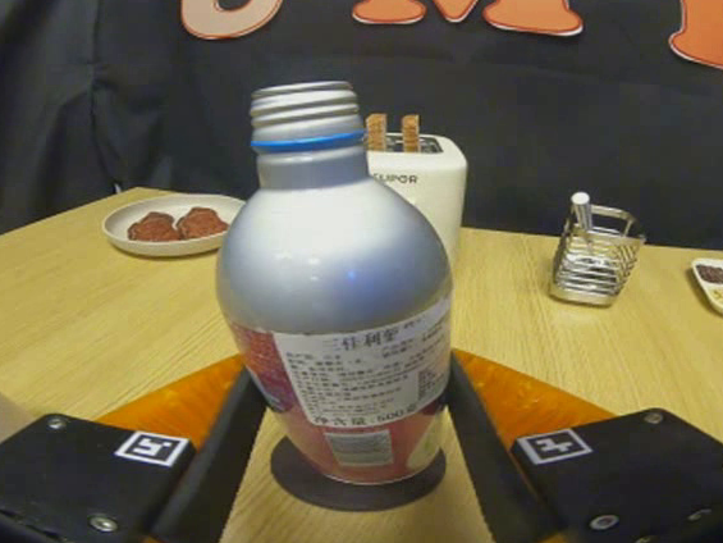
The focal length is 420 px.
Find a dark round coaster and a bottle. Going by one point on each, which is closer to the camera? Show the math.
Dark round coaster: pixel (317, 489), depth ≈ 18.1 cm
Bottle: pixel (335, 272), depth ≈ 9.0 cm
Comparison: 9.0 < 18.1
Closer: bottle
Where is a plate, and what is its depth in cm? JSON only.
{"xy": [170, 205], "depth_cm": 62.0}
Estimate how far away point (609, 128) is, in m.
0.584
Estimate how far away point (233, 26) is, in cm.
72.5
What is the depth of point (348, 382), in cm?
9.6
